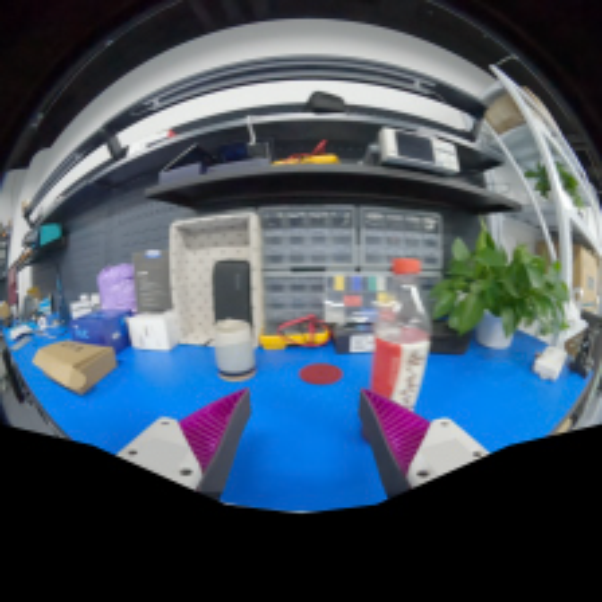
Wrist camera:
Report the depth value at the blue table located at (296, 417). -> Estimated at 0.325 metres.
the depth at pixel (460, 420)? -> Close to 0.262 metres.
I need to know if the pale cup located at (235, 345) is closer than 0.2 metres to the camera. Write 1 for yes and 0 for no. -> 0
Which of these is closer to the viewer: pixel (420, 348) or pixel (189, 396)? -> It looks like pixel (420, 348) is nearer.
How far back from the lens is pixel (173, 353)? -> Depth: 0.543 metres.
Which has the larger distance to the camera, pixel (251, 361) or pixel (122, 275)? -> Probably pixel (122, 275).
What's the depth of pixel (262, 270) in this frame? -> It's about 0.642 metres away.
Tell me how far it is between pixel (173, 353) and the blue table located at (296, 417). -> Looks like 0.400 metres.
